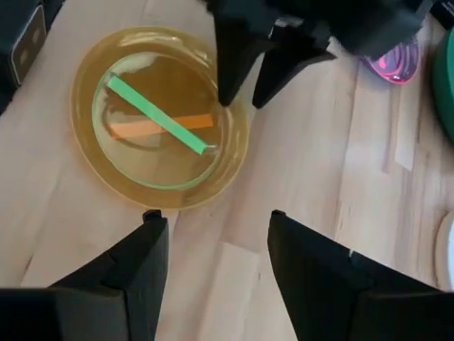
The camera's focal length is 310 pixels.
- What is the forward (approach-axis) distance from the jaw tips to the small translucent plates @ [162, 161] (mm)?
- 154 millimeters
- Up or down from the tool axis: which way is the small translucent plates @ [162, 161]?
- down
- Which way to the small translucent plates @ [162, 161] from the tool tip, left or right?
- left
